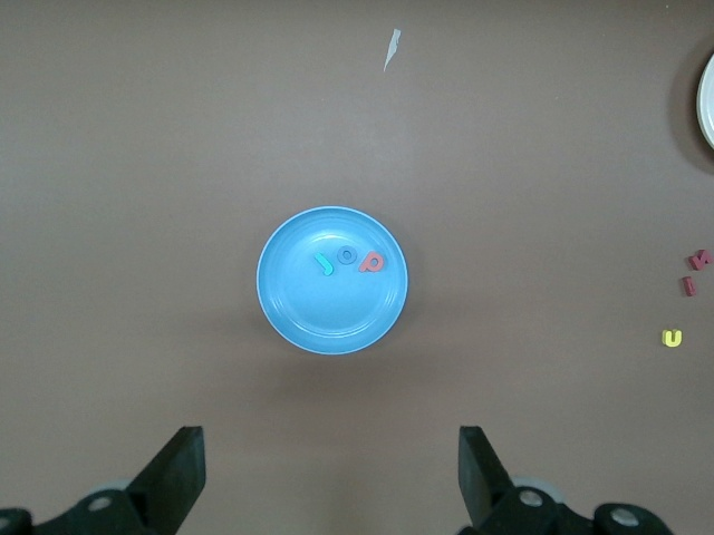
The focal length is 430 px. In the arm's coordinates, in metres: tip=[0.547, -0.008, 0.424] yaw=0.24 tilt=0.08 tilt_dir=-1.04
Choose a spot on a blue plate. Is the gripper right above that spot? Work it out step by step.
Blue plate: at (333, 281)
Going straight down, the gripper lands at: (345, 268)
Offset right in the image ~ -0.017 m
Offset up in the image ~ -0.016 m
Image right, in the arm's axes = (cos(yaw), sin(yaw)) = (cos(0.24), sin(0.24)) = (0.971, 0.238)
Image up, in the arm's axes = (-sin(yaw), cos(yaw)) = (-0.238, 0.971)
Move = offset right * image right + offset up * image up = -0.017 * (0.971, 0.238) + (-0.016) * (-0.238, 0.971) = (-0.013, -0.020) m
New position = tip + move = (0.547, -0.008) + (-0.013, -0.020) = (0.534, -0.028) m
Distance to move = sqrt((-0.013)**2 + (-0.020)**2) = 0.024 m
Lined up (within 0.02 m)? 0.024 >= 0.02, so no
